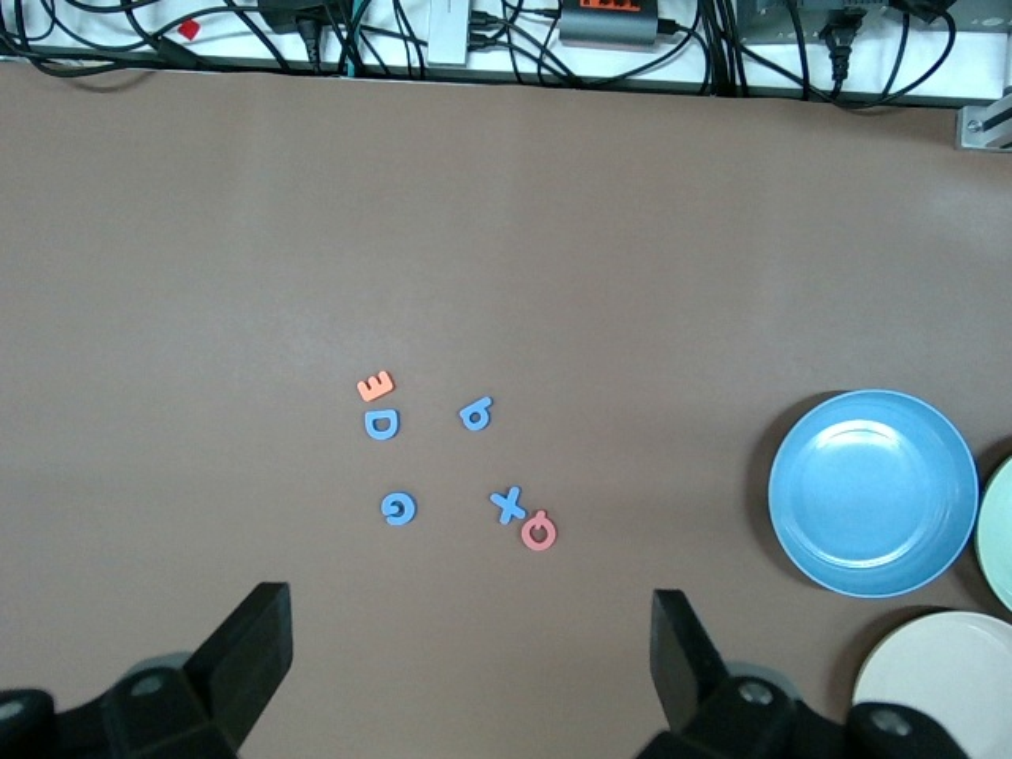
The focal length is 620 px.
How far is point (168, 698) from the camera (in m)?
0.101
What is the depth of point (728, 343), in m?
0.600
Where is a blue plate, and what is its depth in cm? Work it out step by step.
Pixel: (873, 478)
Edges: (769, 494), (978, 494)
Size in pixels = 978 - 769 = 209 px
Physical size ≈ 19.4 cm
Distance = focal length × physical size / size in pixels = 620 × 19.4 / 209 = 57.6 cm
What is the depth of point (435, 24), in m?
0.596
